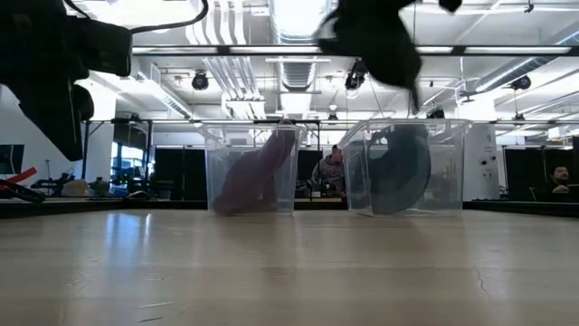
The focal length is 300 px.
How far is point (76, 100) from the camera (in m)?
0.306
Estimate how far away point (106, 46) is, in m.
0.299
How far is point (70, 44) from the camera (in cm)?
24.8
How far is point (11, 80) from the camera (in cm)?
23.4
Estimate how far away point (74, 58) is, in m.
0.260
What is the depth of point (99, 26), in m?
0.293
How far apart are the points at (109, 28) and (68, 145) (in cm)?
12.3
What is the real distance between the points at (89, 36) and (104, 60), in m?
0.034
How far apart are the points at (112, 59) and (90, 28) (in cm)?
3.5
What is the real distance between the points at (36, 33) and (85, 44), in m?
0.059
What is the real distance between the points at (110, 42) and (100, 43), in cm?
1.0
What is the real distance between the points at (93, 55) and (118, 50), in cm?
2.9
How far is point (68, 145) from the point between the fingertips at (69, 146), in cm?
1.9
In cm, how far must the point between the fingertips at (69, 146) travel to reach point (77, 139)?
2.2
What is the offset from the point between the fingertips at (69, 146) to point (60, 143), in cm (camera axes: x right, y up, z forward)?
-1.8, 0.3, 1.3
